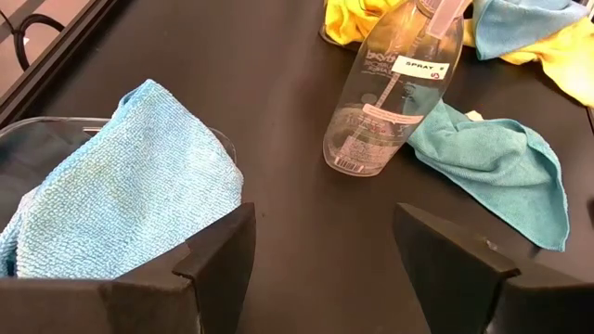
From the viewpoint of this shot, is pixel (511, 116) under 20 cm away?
Nope.
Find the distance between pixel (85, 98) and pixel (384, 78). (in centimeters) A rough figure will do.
Approximately 34 cm.
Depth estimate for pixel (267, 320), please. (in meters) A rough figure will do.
Approximately 0.27 m.
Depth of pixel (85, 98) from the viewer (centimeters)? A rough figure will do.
Approximately 35 cm.
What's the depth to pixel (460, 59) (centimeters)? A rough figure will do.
Approximately 48 cm.
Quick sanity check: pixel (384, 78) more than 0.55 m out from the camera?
Nope.
